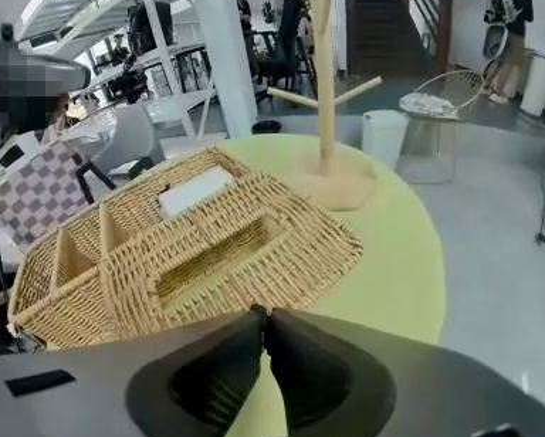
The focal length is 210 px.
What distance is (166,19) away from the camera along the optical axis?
88.7 centimetres

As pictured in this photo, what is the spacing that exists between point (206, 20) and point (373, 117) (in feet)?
4.510

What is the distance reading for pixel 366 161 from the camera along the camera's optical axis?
34.4 cm

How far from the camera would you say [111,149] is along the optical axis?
0.943 m

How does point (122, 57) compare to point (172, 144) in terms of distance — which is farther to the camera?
point (122, 57)

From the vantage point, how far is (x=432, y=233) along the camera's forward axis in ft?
0.779

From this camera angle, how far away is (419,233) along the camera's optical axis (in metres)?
0.241

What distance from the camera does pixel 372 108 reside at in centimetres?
164.9

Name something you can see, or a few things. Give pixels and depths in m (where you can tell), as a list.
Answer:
- wooden branched stand (318, 58): 0.214 m
- wicker lid (237, 234)

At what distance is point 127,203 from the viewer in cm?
25.8

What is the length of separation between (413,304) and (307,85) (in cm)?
264.0

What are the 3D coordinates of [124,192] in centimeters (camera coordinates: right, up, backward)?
(-19.9, 3.3, -25.2)

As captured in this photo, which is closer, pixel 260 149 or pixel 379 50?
pixel 260 149

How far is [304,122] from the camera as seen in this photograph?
5.661 feet

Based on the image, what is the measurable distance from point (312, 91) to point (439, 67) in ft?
6.946

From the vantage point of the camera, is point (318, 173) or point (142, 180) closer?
point (142, 180)

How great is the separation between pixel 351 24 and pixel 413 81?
1.157 m

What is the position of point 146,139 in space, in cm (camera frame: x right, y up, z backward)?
(-60.4, 37.2, -89.7)
